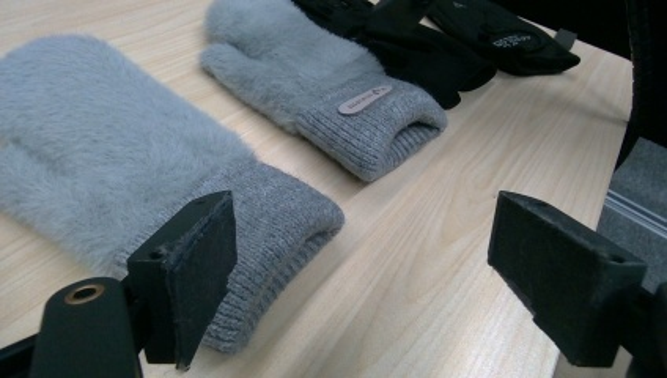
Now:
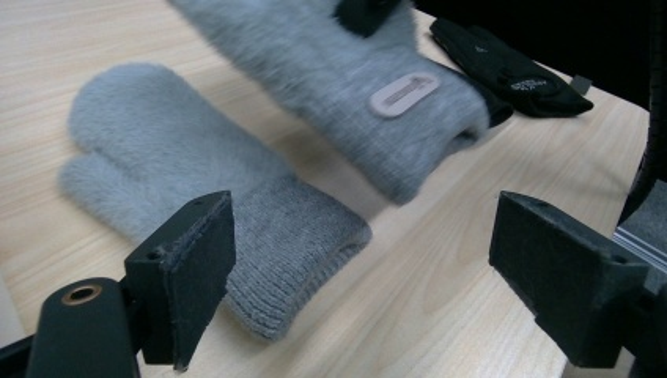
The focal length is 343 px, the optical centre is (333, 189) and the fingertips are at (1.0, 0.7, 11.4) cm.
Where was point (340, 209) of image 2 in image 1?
[306, 193]
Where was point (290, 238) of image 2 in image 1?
[246, 231]
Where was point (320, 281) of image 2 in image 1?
[286, 276]
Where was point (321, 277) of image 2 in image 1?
[288, 273]
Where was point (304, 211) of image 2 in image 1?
[263, 198]
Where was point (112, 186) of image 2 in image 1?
[34, 184]
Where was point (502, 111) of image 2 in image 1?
[484, 71]
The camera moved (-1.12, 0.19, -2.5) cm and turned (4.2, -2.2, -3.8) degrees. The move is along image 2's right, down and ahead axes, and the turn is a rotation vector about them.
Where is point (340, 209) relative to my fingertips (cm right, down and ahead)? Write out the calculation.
Match in image 1: (306, 193)
Lens distortion: small
Corrected for the turn = (306, 193) rotated by (-4.2, 2.2, 3.8) degrees = (318, 217)
Parallax in x = 318 - 340 = -22 px
Pixels from centre = 318 - 333 = -15 px
Depth = (focal length * move right - pixels from centre * move ahead) / parallax = (343 * (-1.12) - (-15) * (-2.5)) / (-22) = (-384.16 - 37.5) / (-22) = -421.66 / (-22) = 19.2 cm
Right of the camera = (x - centre x) * depth / focal length = (340 - 333) * 19.2 / 343 = 0.4 cm
Down from the camera = (y - centre y) * depth / focal length = (209 - 189) * 19.2 / 343 = 1.1 cm
Offset = (right, down, depth) - fingertips = (0.4, 1.1, 19.2) - (1.0, 0.7, 11.4) = (-0.6, 0.4, 7.8) cm
Between the fingers? no
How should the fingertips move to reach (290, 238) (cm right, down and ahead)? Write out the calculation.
Match in image 1: (246, 231)
Lens distortion: small
Corrected for the turn = (246, 231) rotated by (-4.2, 2.2, 3.8) degrees = (256, 251)
Parallax in x = 256 - 290 = -34 px
Pixels from centre = 256 - 333 = -77 px
Depth = (focal length * move right - pixels from centre * move ahead) / parallax = (343 * (-1.12) - (-77) * (-2.5)) / (-34) = (-384.16 - 192.5) / (-34) = -576.66 / (-34) = 17.0 cm
Right of the camera = (x - centre x) * depth / focal length = (290 - 333) * 17.0 / 343 = -2.1 cm
Down from the camera = (y - centre y) * depth / focal length = (238 - 189) * 17.0 / 343 = 2.4 cm
Offset = (right, down, depth) - fingertips = (-2.1, 2.4, 17.0) - (1.0, 0.7, 11.4) = (-3.1, 1.7, 5.6) cm
Between the fingers? no
